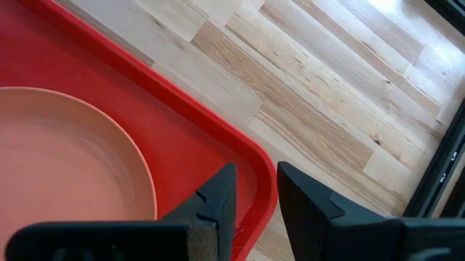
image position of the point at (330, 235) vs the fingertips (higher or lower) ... lower
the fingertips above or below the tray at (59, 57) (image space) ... below
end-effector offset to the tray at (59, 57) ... left 21.0 cm / up 4.1 cm / forward 18.0 cm
